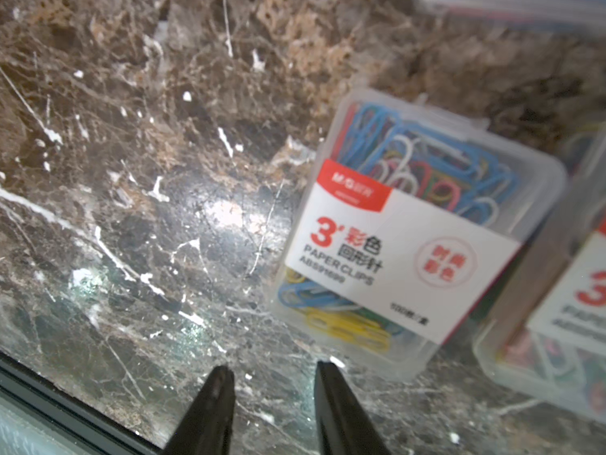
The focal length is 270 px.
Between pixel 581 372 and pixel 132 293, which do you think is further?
pixel 132 293

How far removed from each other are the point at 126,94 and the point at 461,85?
117mm

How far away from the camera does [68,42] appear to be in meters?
0.097

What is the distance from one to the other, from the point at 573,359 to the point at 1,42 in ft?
0.745

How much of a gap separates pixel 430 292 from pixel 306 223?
37 mm

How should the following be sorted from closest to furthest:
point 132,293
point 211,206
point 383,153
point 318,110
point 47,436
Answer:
point 383,153 → point 318,110 → point 211,206 → point 132,293 → point 47,436

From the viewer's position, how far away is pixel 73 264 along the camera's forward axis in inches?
5.61

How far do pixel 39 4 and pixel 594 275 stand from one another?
19.3 cm

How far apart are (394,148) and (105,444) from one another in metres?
0.292

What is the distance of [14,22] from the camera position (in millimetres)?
99

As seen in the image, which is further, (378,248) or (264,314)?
(264,314)

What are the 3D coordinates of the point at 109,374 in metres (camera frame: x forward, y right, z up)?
(0.173, -0.133, -0.093)

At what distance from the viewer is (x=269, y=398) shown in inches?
5.65

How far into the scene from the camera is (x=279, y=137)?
0.095m

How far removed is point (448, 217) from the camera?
69 millimetres

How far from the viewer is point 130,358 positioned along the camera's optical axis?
0.161 metres

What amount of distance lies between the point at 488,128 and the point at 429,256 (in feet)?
0.130

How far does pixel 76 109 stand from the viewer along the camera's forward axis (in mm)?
107

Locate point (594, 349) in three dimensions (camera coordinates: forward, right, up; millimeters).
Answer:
(73, 69, -27)

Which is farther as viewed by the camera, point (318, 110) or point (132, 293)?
point (132, 293)

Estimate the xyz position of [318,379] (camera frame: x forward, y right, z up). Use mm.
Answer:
(94, 5, -48)

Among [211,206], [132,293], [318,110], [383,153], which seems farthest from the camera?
[132,293]

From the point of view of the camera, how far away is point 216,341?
0.451ft
